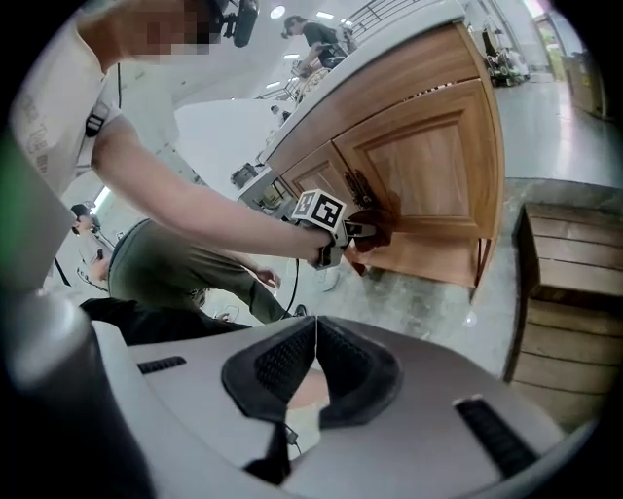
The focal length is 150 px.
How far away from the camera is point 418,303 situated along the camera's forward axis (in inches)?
21.07

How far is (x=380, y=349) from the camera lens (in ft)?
0.20

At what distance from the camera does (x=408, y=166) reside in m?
0.22

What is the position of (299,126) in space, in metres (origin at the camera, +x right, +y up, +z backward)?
(-0.036, 0.271, -0.276)

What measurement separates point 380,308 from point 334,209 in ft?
1.90

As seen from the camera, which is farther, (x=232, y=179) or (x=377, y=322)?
(x=232, y=179)

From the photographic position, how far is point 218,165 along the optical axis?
2535 mm

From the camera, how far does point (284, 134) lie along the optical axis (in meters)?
0.32

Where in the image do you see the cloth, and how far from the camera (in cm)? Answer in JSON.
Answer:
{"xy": [377, 234], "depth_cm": 35.5}

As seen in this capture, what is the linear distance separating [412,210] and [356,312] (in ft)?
1.92

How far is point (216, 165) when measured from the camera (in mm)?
2508

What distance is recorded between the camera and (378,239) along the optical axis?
358 millimetres

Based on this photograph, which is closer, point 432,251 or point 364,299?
point 432,251

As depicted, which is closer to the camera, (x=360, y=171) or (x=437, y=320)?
(x=360, y=171)

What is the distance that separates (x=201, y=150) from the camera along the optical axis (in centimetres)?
224.3

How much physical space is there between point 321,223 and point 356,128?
192 mm

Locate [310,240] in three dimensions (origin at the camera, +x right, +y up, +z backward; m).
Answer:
(-0.011, 0.013, -0.292)

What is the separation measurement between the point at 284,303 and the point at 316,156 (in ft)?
3.39

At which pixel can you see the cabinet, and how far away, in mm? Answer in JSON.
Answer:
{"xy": [428, 165], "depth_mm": 197}
